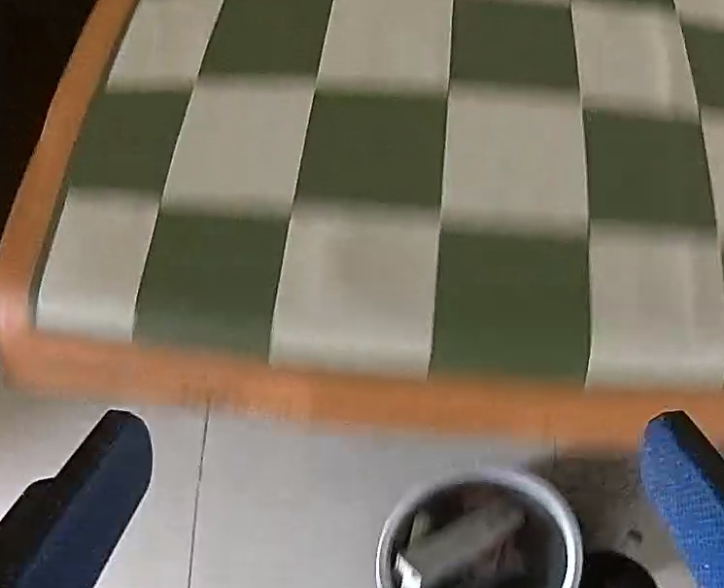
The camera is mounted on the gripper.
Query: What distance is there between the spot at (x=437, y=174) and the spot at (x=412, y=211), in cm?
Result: It's about 2.4 cm.
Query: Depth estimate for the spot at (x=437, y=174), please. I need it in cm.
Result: The camera is 29.0 cm from the spot at (x=437, y=174).
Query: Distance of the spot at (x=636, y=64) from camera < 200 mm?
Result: No
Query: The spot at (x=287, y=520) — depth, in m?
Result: It's 0.927 m away.
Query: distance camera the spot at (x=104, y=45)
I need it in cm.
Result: I'd estimate 34.9 cm.
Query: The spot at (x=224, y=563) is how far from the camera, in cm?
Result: It's 91.1 cm away.
